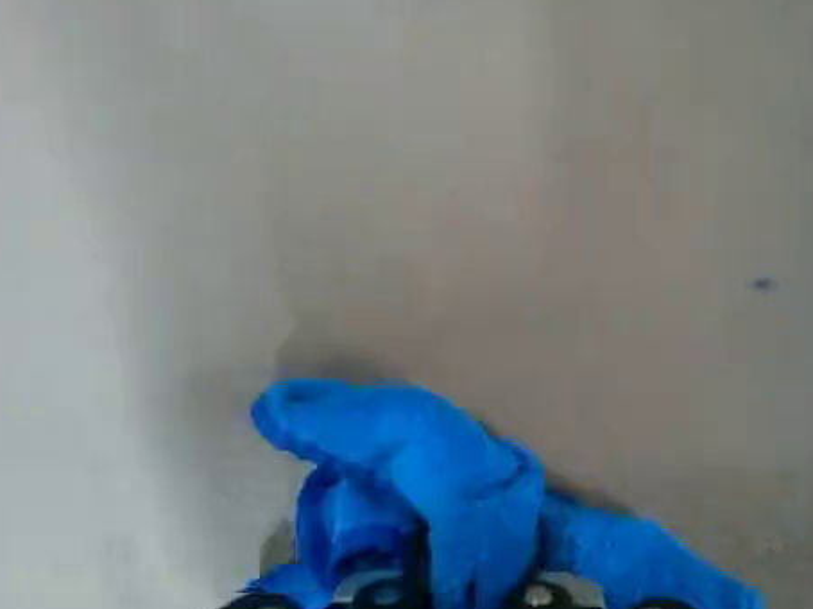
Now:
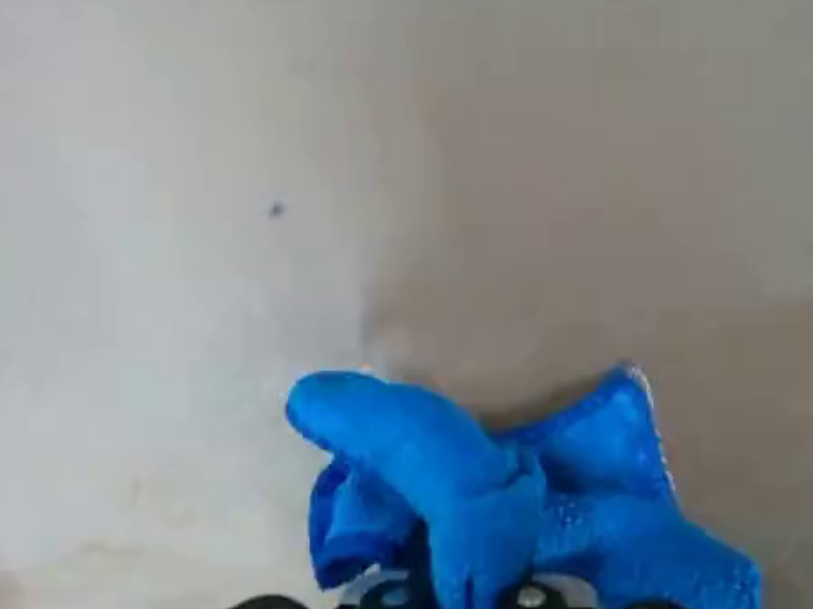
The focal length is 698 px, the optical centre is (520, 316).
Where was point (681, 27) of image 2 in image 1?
out of view
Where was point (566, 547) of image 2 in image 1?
moved
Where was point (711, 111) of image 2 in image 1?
out of view
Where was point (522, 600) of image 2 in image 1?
on the gripper
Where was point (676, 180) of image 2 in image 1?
out of view
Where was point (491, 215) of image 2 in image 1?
out of view
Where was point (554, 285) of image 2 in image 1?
out of view
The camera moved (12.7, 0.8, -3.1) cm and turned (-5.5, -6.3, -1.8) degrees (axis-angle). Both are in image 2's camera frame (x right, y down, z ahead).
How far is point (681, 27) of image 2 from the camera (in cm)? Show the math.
In image 1: out of view, so can't triangulate
Estimated depth ~ 15.3 cm
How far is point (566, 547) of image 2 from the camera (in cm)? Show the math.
In image 1: it moved, so can't triangulate
Estimated depth ~ 13.6 cm
